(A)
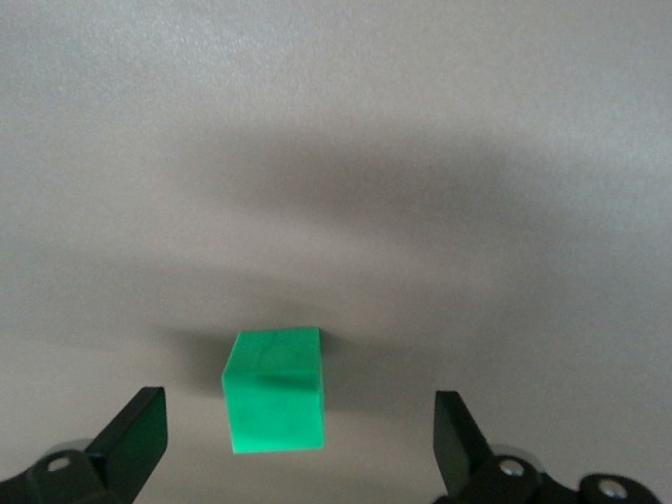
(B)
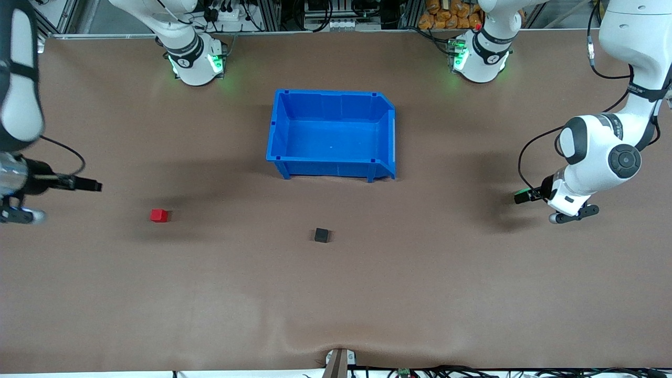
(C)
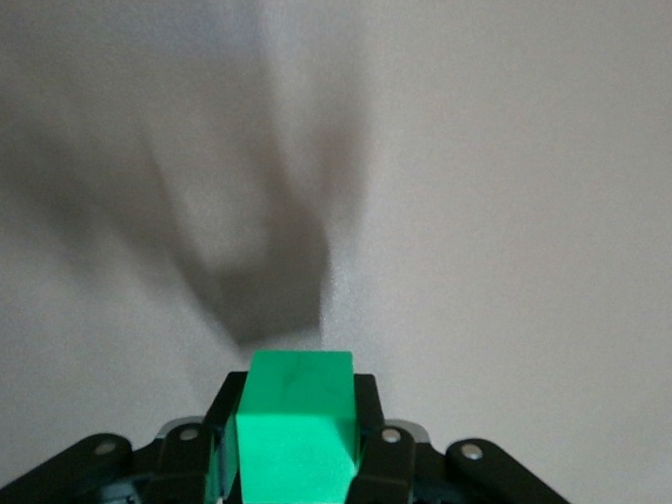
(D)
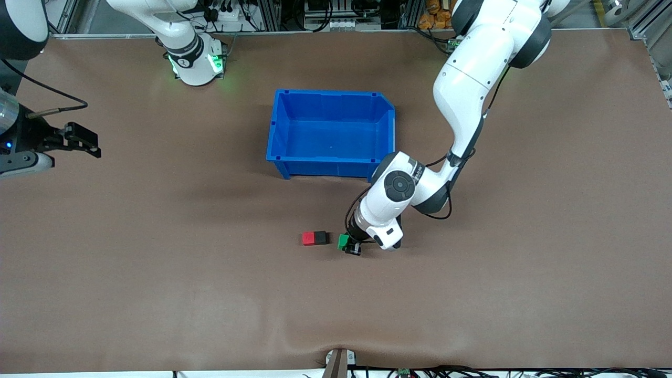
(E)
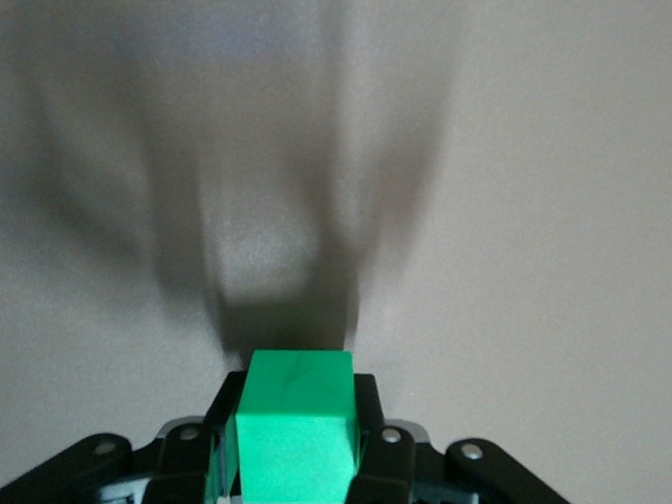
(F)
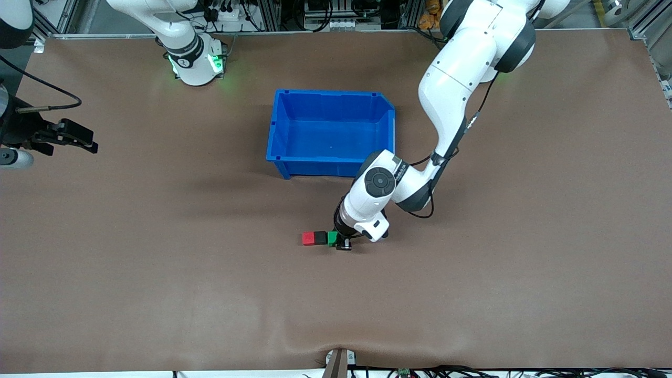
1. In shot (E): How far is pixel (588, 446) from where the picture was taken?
Approximately 222 millimetres.
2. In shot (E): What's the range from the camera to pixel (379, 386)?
Approximately 187 millimetres.
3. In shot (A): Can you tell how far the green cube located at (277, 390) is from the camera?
Approximately 157 millimetres.
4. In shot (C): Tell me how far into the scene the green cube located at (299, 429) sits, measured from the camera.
Approximately 128 millimetres.
